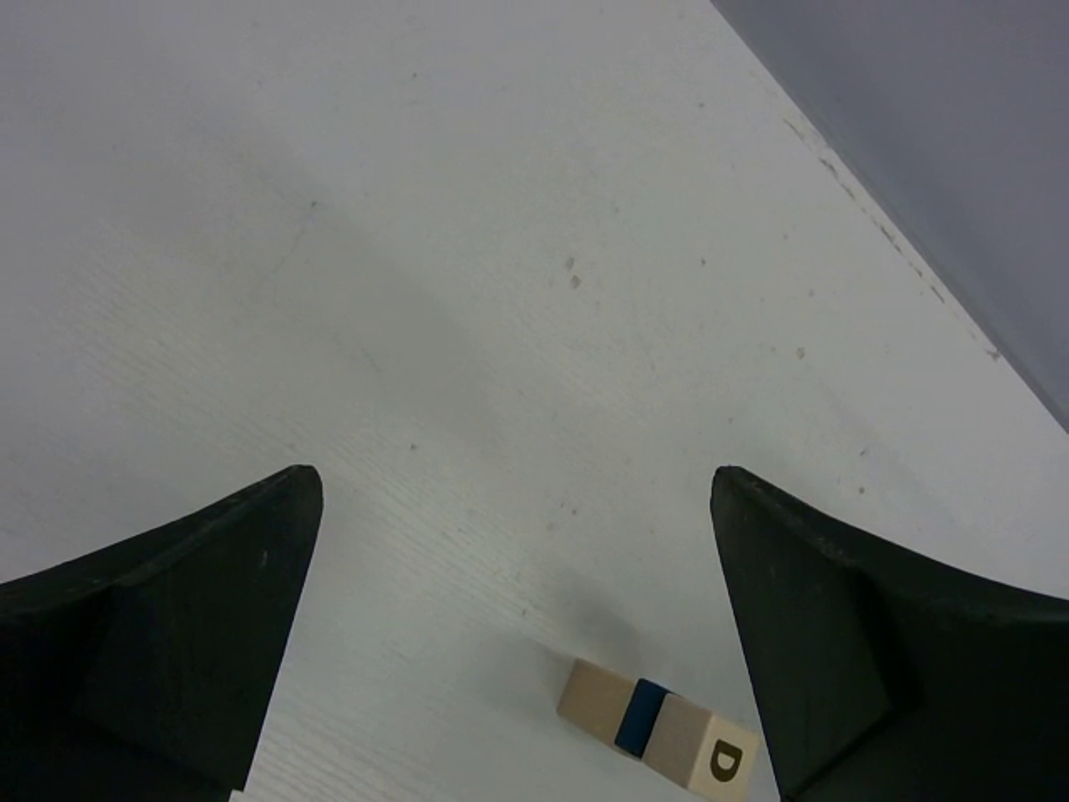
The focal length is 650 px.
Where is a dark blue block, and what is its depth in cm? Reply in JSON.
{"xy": [637, 727], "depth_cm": 29.1}
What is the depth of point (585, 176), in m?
0.395
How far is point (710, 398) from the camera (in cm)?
41.3
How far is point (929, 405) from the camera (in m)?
0.517
